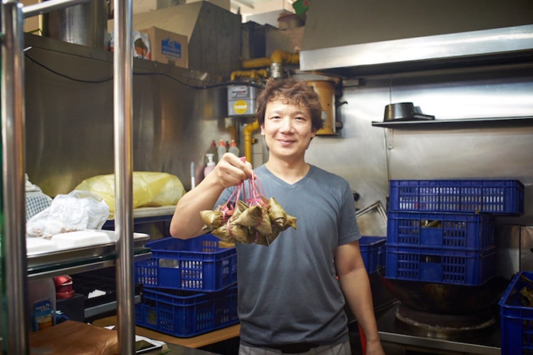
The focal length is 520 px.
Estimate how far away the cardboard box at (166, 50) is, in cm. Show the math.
Opposite edges: (139, 31), (187, 43)
Physical size ≈ 34.3 cm
Size in the image = √((187 - 139)² + (43 - 31)²) = 49 px
Depth = focal length × physical size / size in the image = 520 × 34.3 / 49 = 364.0 cm
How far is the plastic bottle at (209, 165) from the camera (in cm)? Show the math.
Opposite edges: (209, 153), (205, 177)
Physical size ≈ 17.5 cm
Size in the image = √((209 - 205)² + (177 - 153)²) = 24 px
Depth = focal length × physical size / size in the image = 520 × 17.5 / 24 = 379.2 cm
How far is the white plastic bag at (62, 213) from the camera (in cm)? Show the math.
Opposite edges: (26, 222), (108, 208)
Physical size ≈ 21.1 cm
Size in the image = √((108 - 26)² + (222 - 208)²) = 83 px
Depth = focal length × physical size / size in the image = 520 × 21.1 / 83 = 132.2 cm
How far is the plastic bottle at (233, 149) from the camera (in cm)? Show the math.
Opposite edges: (234, 139), (234, 154)
Physical size ≈ 11.8 cm
Size in the image = 154 - 139 = 15 px
Depth = focal length × physical size / size in the image = 520 × 11.8 / 15 = 409.1 cm
